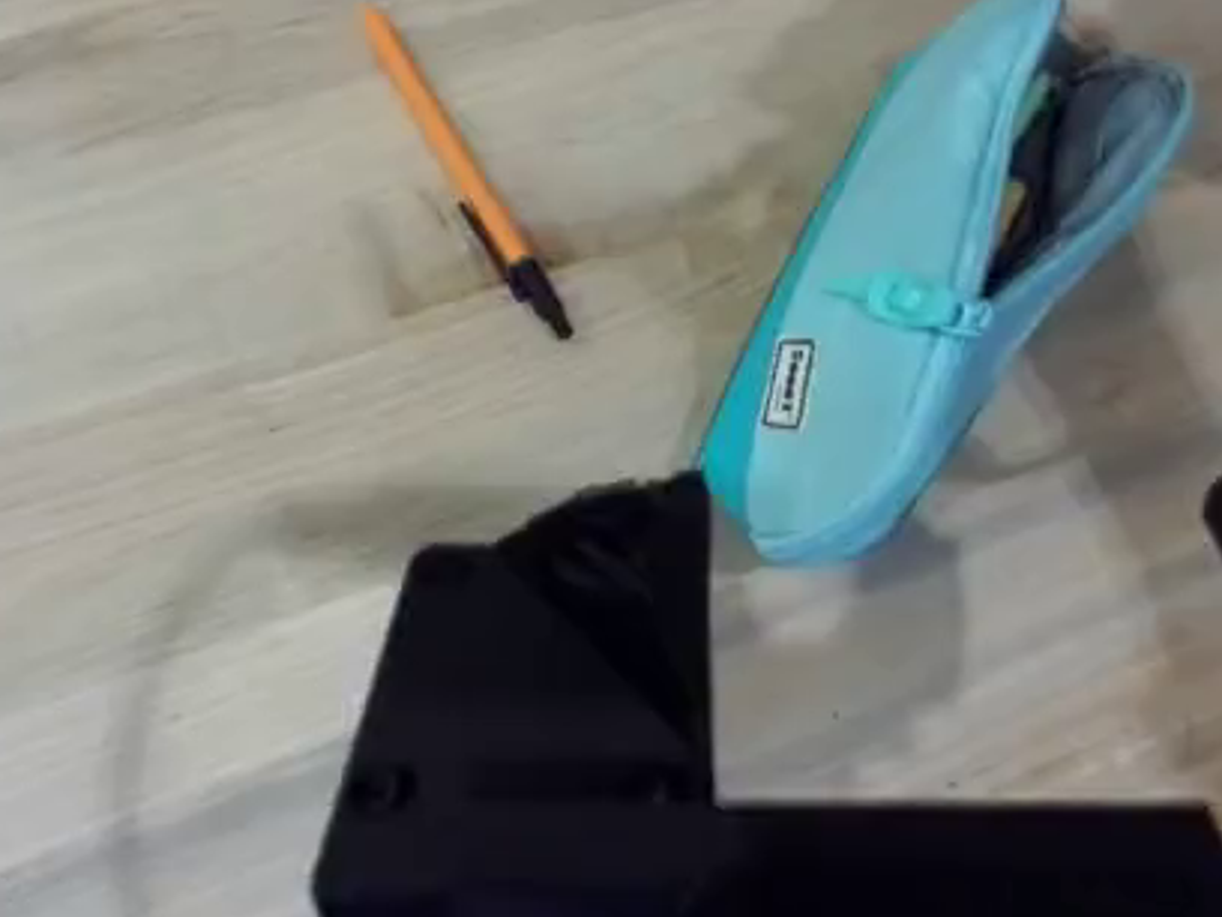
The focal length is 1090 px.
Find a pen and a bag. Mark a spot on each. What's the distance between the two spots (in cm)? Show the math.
Pen: at (480, 211), depth ≈ 40.9 cm
Bag: at (920, 280), depth ≈ 35.7 cm
Offset in the image plane ≈ 15.9 cm
Depth offset = 40.9 - 35.7 = 5.2 cm
Distance = √(offset in the image plane² + depth offset²) = √(15.9² + 5.2²) = 16.7 cm
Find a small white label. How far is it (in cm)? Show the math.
Pixel: (789, 391)
Edge pixels: (781, 425), (798, 340)
Span in pixels = √((798 - 781)² + (425 - 340)²) = 87 px
Real span ≈ 3.1 cm
Depth = focal length · real span / span in pixels = 1090 · 3.1 / 87 = 38.8 cm
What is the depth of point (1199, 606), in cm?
45.7
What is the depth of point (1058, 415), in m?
0.455
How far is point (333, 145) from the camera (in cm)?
40.9
